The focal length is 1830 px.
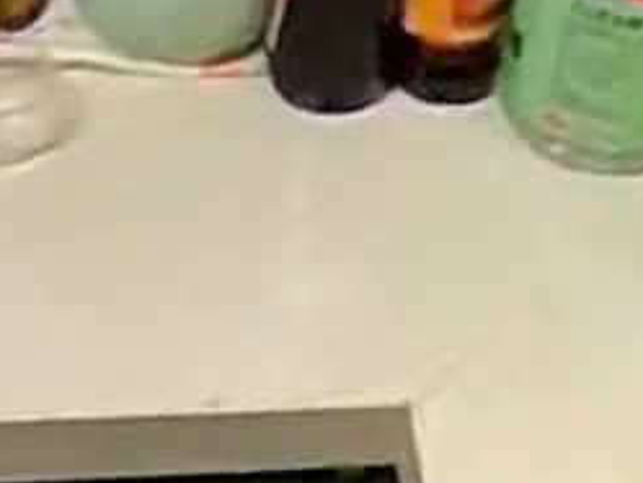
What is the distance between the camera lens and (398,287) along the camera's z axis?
101.8 cm

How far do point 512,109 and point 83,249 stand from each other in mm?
244

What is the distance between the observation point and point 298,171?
3.346 feet

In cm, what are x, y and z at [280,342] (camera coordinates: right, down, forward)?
(-2.2, 5.3, 97.9)

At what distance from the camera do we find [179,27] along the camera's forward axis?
1051mm

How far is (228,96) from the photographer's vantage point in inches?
40.04

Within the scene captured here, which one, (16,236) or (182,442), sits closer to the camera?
(182,442)

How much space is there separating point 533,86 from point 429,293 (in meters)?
0.129

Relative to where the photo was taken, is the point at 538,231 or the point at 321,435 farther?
the point at 538,231

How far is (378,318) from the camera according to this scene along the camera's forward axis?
1005mm

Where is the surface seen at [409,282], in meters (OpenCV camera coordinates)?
(0.049, 0.023, 1.019)

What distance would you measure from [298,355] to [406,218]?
11.2 cm

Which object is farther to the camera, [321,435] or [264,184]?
[264,184]

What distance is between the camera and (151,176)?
100.5cm

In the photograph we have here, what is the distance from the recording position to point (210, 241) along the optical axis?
1.000 m

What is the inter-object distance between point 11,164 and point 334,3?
0.640 feet

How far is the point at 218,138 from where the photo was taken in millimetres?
1013

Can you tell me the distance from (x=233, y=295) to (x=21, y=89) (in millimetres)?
156

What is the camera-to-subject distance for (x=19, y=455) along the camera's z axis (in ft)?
2.791

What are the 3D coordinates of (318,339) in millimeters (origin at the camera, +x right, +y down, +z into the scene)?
(-1, 53, 991)

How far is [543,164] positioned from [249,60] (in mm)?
176
